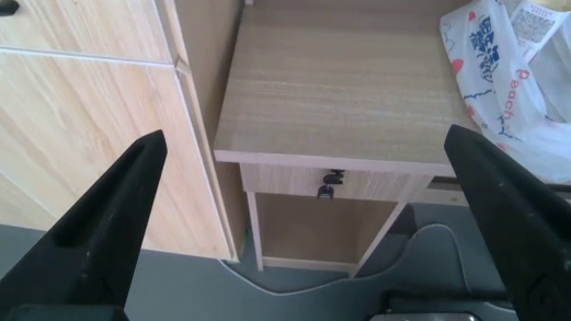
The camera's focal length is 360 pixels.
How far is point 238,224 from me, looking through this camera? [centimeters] It's about 97.0 centimeters away.
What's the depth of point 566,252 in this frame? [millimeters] I'd say 80 millimeters.
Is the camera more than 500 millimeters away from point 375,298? yes
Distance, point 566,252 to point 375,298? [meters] approx 1.098 meters
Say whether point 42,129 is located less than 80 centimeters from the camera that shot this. yes
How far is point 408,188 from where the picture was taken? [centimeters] 58.9 centimeters from the camera.
